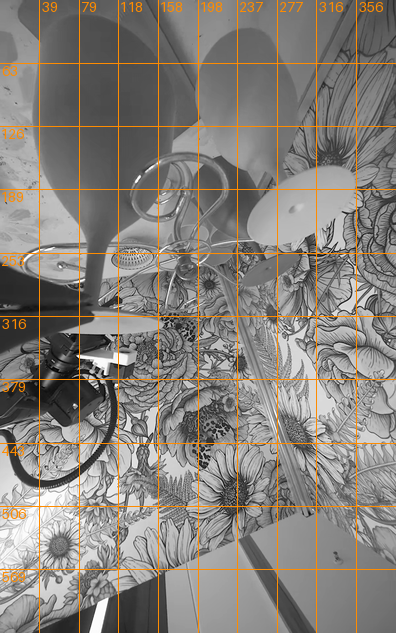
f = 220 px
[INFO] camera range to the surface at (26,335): 6.2 cm
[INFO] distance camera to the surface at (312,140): 46.9 cm
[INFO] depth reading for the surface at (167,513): 69.3 cm
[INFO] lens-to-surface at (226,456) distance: 77.6 cm
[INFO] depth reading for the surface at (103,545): 64.2 cm
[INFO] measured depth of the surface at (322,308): 53.9 cm
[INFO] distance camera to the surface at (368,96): 35.7 cm
